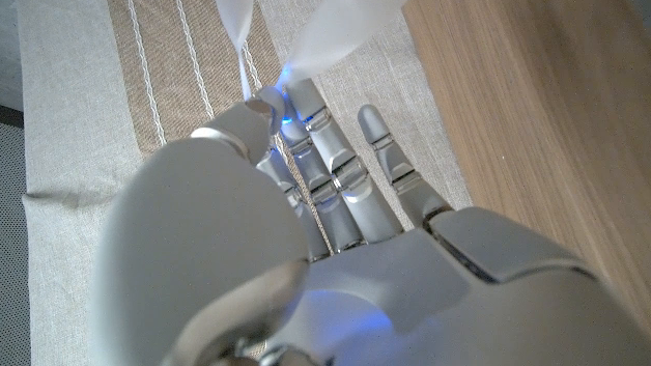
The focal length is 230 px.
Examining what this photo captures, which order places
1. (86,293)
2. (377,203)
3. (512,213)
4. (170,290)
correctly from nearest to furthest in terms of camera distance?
(170,290) < (377,203) < (512,213) < (86,293)

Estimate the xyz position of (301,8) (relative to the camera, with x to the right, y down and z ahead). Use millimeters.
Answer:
(-48, -316, 461)

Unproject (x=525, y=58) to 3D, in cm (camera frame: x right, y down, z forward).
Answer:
(18.7, -10.7, 22.1)

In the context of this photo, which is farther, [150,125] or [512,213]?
[150,125]

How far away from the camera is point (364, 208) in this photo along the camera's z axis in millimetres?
106

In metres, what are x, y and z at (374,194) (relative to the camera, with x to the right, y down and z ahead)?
(0.023, 0.005, 0.107)

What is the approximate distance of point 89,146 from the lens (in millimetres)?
470

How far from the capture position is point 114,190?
1.453 feet

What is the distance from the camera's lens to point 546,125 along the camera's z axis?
21.7cm

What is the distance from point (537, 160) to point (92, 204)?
0.69 meters

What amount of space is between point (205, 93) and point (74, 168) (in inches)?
12.13

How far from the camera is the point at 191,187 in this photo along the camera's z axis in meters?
0.05

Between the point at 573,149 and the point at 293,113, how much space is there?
24.2cm

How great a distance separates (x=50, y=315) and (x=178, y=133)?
0.39 m

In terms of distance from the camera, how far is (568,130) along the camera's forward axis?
199 mm

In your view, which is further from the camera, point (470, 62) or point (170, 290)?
point (470, 62)

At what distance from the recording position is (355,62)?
436 mm

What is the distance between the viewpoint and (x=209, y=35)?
0.48m

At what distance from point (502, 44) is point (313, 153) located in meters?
0.26

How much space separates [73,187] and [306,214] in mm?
603

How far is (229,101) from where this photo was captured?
451 millimetres

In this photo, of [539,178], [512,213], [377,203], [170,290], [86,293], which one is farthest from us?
[86,293]
